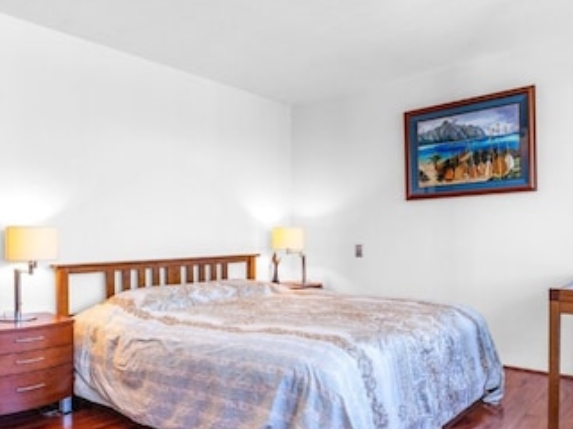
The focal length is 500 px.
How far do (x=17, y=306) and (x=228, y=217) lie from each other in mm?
2352

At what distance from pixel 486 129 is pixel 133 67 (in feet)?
9.59

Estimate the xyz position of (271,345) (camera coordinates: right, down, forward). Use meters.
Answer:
(-0.08, 0.61, 2.25)

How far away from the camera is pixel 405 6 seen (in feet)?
11.3

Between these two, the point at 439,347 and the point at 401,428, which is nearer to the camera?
the point at 401,428

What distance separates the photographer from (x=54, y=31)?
3429mm

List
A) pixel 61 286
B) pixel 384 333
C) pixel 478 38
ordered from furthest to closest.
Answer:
1. pixel 478 38
2. pixel 61 286
3. pixel 384 333

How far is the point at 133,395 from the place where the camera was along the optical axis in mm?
2532

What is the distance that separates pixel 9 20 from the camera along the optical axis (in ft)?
10.4

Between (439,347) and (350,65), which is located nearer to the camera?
(439,347)

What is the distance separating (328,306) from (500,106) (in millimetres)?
2241

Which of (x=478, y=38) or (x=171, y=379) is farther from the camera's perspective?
(x=478, y=38)

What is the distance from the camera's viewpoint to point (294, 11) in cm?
342

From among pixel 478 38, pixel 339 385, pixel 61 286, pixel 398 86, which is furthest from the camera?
pixel 398 86

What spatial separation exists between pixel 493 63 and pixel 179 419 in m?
3.76

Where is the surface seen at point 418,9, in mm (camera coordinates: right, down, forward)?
(807, -1302, 3501)

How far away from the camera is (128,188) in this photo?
3.85 m

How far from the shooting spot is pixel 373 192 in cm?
507

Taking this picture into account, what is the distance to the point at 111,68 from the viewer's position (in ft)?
12.5

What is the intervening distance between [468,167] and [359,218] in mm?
1101

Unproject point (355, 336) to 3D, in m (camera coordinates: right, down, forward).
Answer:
(0.31, 0.59, 2.40)

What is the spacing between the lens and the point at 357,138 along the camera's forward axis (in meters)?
5.21

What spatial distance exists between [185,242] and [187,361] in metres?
2.07
